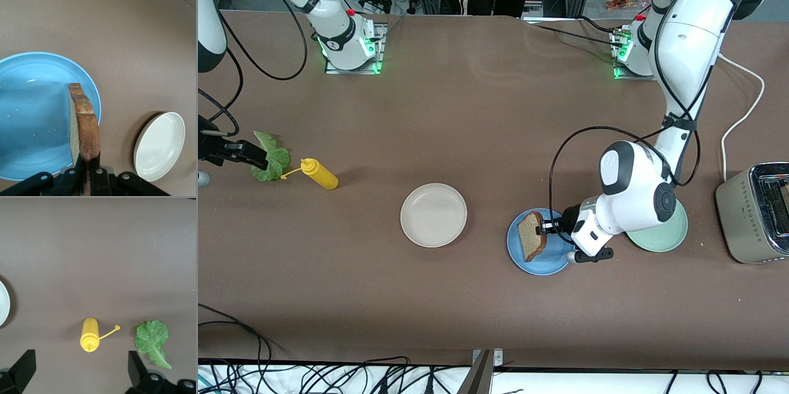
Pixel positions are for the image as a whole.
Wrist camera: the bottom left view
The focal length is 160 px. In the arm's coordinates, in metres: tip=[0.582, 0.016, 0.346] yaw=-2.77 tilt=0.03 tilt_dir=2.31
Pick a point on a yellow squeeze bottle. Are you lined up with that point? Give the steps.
Yellow squeeze bottle: pixel (89, 334)
Spot straight below the gripper: (88, 300)
Error right in the picture ≈ 0.002 m
Error up in the picture ≈ -0.063 m
Picture right, in the arm's axes = (cos(yaw), sin(yaw)) = (cos(-2.77), sin(-2.77)) = (-0.932, -0.363)
Picture up, in the arm's axes = (-sin(yaw), cos(yaw)) = (0.363, -0.932)
Move = error right * picture right + error up * picture up = 0.002 * (-0.932, -0.363) + (-0.063) * (0.363, -0.932) = (-0.025, 0.058) m
New position = tip + move = (0.582, 0.016) + (-0.025, 0.058) = (0.557, 0.074) m
Distance to move = sqrt((-0.025)^2 + 0.058^2) = 0.063 m
Lined up (within 0.02 m)? 0.063 >= 0.02, so no
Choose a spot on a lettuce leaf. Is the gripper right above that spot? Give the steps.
Lettuce leaf: pixel (152, 341)
Spot straight below the gripper: (88, 300)
Error right in the picture ≈ 0.205 m
Error up in the picture ≈ -0.137 m
Picture right, in the arm's axes = (cos(yaw), sin(yaw)) = (cos(-2.77), sin(-2.77)) = (-0.932, -0.363)
Picture up, in the arm's axes = (-sin(yaw), cos(yaw)) = (0.363, -0.932)
Move = error right * picture right + error up * picture up = 0.205 * (-0.932, -0.363) + (-0.137) * (0.363, -0.932) = (-0.241, 0.053) m
New position = tip + move = (0.582, 0.016) + (-0.241, 0.053) = (0.341, 0.069) m
Distance to move = sqrt((-0.241)^2 + 0.053^2) = 0.247 m
Lined up (within 0.02 m)? 0.247 >= 0.02, so no
